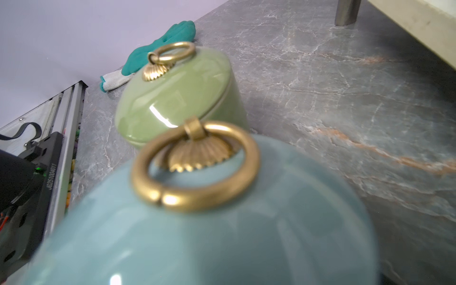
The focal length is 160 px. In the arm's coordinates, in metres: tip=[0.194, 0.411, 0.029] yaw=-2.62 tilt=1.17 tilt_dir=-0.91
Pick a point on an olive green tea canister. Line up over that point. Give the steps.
Olive green tea canister: pixel (184, 85)
Spot straight below the gripper: (239, 236)
Error right in the image ≈ -0.004 m
Error up in the image ≈ 0.049 m
Image right, in the arm's axes = (cos(yaw), sin(yaw)) = (cos(-2.62), sin(-2.62)) = (-0.867, -0.498)
Image up, in the arm's axes = (-sin(yaw), cos(yaw)) = (0.498, -0.867)
Move = error right * image right + error up * image up = -0.004 * (-0.867, -0.498) + 0.049 * (0.498, -0.867) = (0.028, -0.040) m
Target = tip + move = (0.194, 0.411) + (0.028, -0.040) = (0.222, 0.371) m
Distance to move = sqrt(0.028^2 + (-0.040)^2) = 0.049 m
Lined up before moving (within 0.02 m)? 0.049 >= 0.02, so no
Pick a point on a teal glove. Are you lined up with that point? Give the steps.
Teal glove: pixel (181, 33)
Spot straight below the gripper: (239, 236)
Error right in the image ≈ -0.103 m
Error up in the image ≈ 0.341 m
Image right, in the arm's axes = (cos(yaw), sin(yaw)) = (cos(-2.62), sin(-2.62)) = (-0.867, -0.498)
Image up, in the arm's axes = (-sin(yaw), cos(yaw)) = (0.498, -0.867)
Move = error right * image right + error up * image up = -0.103 * (-0.867, -0.498) + 0.341 * (0.498, -0.867) = (0.259, -0.244) m
Target = tip + move = (0.194, 0.411) + (0.259, -0.244) = (0.453, 0.167) m
Distance to move = sqrt(0.259^2 + (-0.244)^2) = 0.356 m
Lined up (within 0.02 m)? 0.356 >= 0.02, so no
